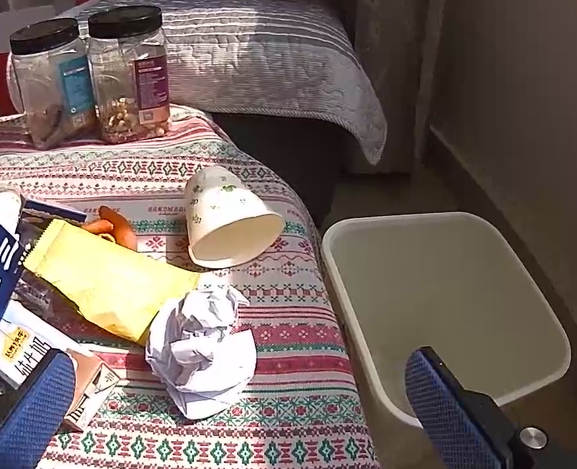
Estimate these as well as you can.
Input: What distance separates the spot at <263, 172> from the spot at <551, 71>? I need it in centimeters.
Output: It's about 55.3 cm.
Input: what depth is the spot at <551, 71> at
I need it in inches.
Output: The camera is 22.2 in from the spot at <551, 71>.
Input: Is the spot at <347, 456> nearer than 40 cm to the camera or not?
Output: yes
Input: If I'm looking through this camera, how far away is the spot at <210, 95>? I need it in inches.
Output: The spot at <210, 95> sits about 21.6 in away.
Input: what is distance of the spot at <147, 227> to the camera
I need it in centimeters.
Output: Approximately 37.5 cm.
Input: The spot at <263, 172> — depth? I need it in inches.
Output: Estimated at 18.1 in.
